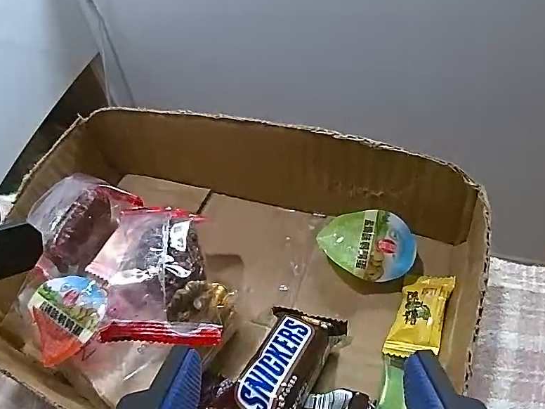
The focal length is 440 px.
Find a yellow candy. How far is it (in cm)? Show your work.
Position in the image: (418, 323)
Opposite edges: (398, 310), (442, 321)
Size in pixels = sqrt((442 - 398)**2 + (321 - 310)**2) = 45 px
Physical size ~ 2.3 cm
Distance = focal length * physical size / size in pixels = 440 * 2.3 / 45 = 22.5 cm
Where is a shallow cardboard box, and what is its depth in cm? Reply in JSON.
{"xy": [262, 183], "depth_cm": 26.0}
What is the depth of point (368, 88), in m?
0.638
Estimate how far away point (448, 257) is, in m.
0.234
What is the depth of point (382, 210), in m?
0.231
